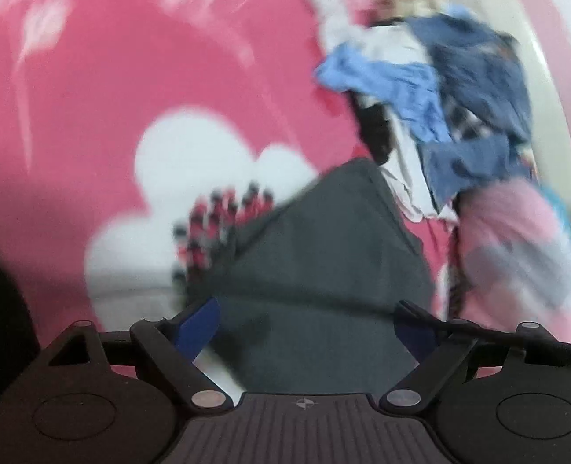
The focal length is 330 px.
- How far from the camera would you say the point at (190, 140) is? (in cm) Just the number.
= 22.7
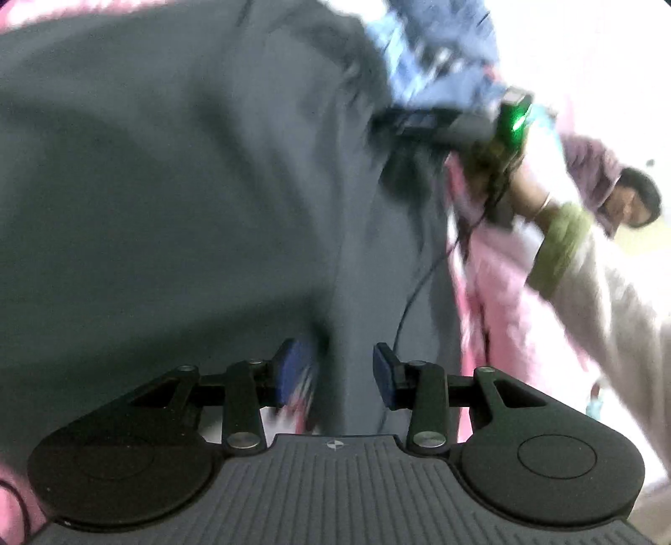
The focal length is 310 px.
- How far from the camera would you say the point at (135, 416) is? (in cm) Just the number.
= 6.1
